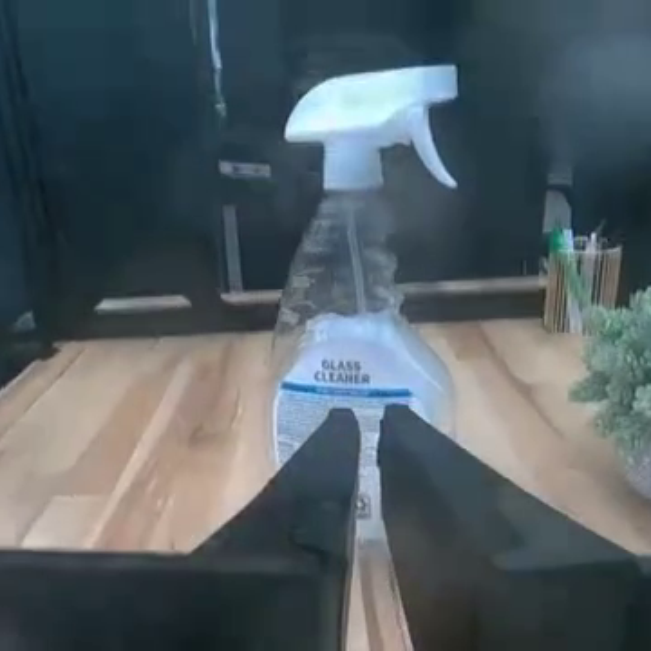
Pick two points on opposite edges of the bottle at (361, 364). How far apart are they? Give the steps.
Real span ≈ 27.3 cm
Edges: (359, 536), (366, 73)
Span in pixels = √((366 − 359)² + (536 − 73)²) = 463 px
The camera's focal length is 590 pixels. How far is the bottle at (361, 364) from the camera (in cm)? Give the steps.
Depth = focal length × real span ÷ span in pixels = 590 × 27.3 ÷ 463 = 34.8 cm
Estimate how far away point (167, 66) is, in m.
0.719
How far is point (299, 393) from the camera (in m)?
0.335
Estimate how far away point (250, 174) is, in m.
0.535
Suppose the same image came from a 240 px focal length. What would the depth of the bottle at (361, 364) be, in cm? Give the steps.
Depth = focal length × real span ÷ span in pixels = 240 × 27.3 ÷ 463 = 14.2 cm
